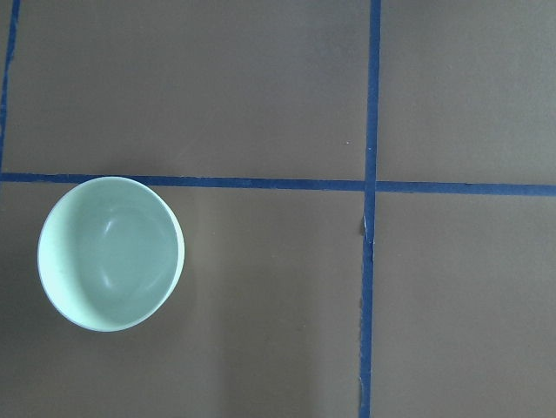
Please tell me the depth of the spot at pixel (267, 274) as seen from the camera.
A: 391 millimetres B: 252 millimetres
A: 391 millimetres
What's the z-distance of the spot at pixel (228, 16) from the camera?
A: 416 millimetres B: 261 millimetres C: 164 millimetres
A: 416 millimetres
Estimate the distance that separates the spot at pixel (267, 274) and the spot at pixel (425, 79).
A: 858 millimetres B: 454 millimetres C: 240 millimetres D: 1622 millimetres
C: 240 millimetres
